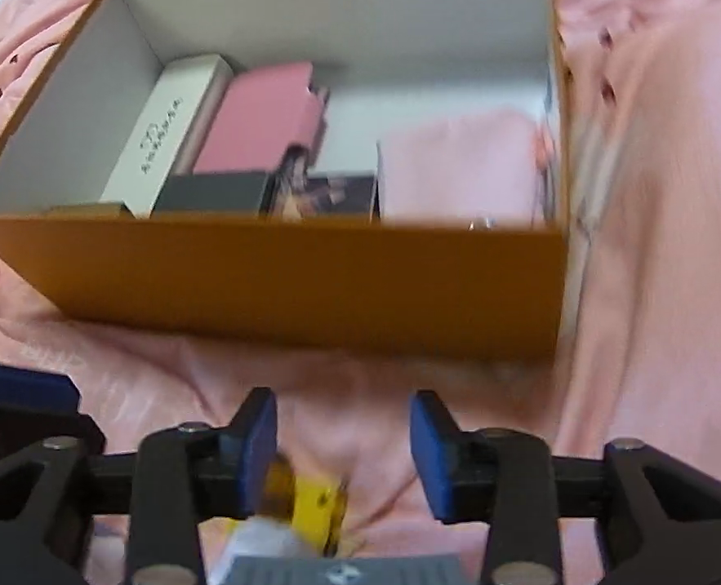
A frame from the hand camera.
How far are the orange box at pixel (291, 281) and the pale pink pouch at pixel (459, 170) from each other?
Approx. 4.2 inches

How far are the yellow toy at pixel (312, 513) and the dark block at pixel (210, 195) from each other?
Approx. 7.3 inches

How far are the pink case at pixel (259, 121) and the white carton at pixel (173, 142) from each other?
Approx. 2.3 inches

